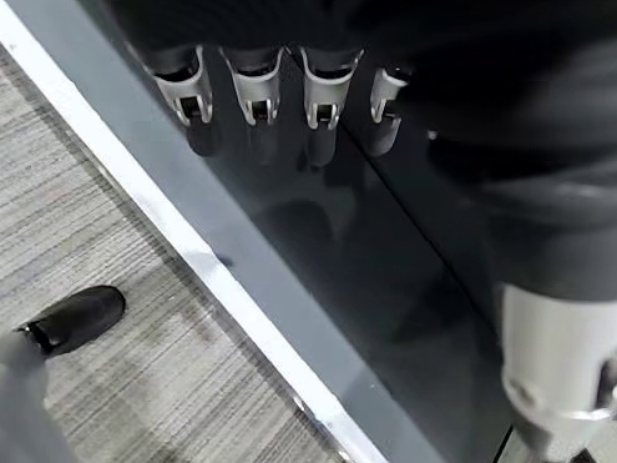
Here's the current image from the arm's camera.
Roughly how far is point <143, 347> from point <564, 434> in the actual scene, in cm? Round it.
59 cm
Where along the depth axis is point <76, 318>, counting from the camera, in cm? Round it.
51 cm
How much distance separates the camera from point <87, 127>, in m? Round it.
0.46 m
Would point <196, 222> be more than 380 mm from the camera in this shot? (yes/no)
yes
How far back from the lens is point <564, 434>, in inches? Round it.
3 in
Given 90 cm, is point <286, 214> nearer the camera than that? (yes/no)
yes
